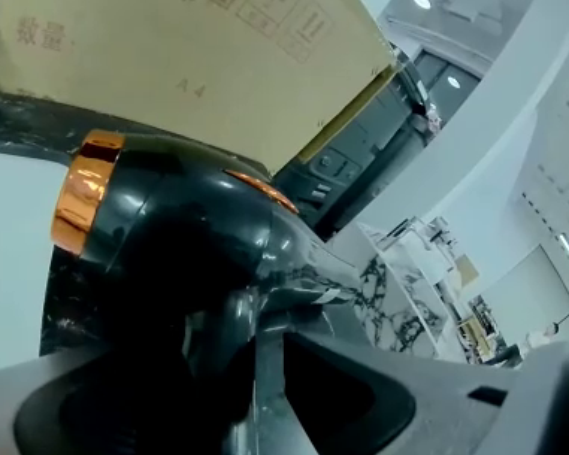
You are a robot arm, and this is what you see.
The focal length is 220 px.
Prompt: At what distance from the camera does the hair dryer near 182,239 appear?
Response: 80 mm.

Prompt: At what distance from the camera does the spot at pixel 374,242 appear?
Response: 730 mm.

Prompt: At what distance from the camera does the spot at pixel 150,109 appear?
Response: 240 mm.

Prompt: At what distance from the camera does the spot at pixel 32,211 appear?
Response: 98 mm.

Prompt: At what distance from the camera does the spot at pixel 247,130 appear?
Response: 339 mm.

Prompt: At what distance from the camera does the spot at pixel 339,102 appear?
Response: 368 mm.

